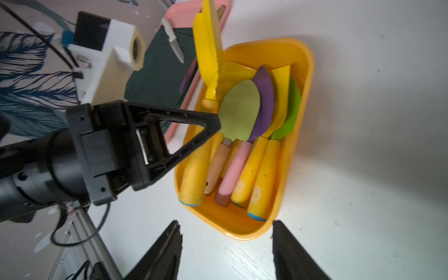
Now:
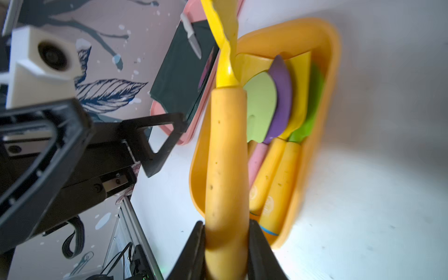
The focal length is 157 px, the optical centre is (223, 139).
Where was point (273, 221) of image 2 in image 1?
[261, 207]
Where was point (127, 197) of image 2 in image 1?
[83, 209]
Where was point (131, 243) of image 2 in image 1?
[88, 262]
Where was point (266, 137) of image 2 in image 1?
[250, 136]
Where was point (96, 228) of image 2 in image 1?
[35, 251]
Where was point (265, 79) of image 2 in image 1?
[250, 86]
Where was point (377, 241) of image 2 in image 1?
[341, 217]
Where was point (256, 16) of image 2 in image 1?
[238, 32]
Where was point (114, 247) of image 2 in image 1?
[60, 272]
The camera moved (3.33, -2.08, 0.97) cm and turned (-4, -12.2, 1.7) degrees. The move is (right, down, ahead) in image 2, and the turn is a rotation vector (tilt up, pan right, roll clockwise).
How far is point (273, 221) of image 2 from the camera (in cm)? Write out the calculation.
Match in image 1: (261, 207)
Lens distortion: small, but non-square pixels can throw off triangulation
Depth by eye ≈ 17.1 cm
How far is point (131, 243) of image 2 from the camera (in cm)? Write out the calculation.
Match in image 1: (88, 262)
Lens distortion: small, but non-square pixels can throw off triangulation
Depth by eye ≈ 42.2 cm
